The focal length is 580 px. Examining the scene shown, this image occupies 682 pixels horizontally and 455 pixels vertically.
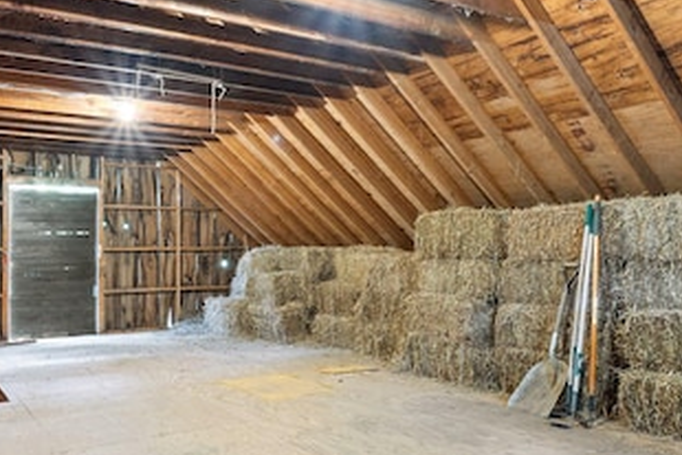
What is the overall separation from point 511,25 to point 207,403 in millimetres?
3442

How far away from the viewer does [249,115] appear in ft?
21.9

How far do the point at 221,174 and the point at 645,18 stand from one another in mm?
5586

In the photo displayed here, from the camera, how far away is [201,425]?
3594 millimetres

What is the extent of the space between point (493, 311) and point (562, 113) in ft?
5.60

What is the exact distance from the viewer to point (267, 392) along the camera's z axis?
15.1 ft

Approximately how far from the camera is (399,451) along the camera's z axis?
3.33 metres

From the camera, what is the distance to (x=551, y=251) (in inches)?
202

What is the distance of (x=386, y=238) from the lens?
784cm

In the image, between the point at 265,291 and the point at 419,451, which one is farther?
the point at 265,291

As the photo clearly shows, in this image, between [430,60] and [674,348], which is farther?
[430,60]

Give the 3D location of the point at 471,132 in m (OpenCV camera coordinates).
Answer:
(1.08, -0.80, 5.60)

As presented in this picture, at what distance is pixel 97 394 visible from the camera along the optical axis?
14.0 feet

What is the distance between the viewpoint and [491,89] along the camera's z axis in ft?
16.7

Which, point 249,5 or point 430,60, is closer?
point 249,5

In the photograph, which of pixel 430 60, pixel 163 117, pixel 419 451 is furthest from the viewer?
pixel 163 117

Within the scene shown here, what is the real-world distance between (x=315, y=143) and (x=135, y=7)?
2.98 m

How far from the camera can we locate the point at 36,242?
25.7ft

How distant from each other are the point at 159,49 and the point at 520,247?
3.41 metres

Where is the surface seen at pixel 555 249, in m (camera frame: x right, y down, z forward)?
(1.64, 0.21, 5.10)

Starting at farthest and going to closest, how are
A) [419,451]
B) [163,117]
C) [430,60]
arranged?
[163,117], [430,60], [419,451]

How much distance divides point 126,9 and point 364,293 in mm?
3946

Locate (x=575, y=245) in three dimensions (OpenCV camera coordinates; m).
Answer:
(1.74, 0.17, 4.97)
